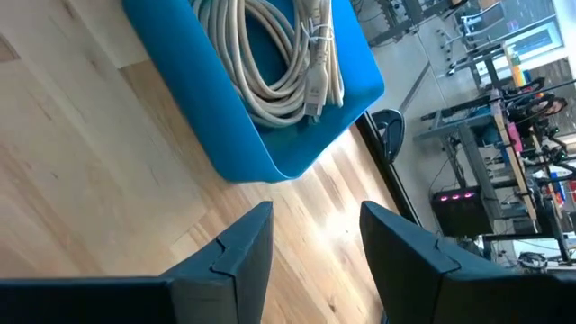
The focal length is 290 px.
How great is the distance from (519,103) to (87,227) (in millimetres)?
3558

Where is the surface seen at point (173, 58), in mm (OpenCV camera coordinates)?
(-83, -70, 199)

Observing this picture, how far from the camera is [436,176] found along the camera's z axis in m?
3.319

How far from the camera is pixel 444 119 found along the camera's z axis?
3.239 m

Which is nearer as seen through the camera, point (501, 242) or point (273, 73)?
point (273, 73)

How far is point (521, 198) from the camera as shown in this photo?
2.816 m

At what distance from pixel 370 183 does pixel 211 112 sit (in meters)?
0.287

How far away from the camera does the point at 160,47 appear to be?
20.2 cm

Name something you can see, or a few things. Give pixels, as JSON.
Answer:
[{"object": "white cable coil", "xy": [280, 62]}]

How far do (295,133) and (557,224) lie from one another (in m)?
3.650

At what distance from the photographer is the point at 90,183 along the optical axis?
0.169 m

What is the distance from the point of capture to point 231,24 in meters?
0.211

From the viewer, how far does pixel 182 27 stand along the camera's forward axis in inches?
7.03

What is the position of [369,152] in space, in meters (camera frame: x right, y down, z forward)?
(0.114, -0.013, 0.444)

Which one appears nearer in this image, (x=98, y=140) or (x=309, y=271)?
(x=98, y=140)

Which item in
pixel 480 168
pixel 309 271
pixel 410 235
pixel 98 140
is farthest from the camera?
pixel 480 168

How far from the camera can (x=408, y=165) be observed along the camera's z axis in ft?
9.195

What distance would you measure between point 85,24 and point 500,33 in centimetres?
437.4
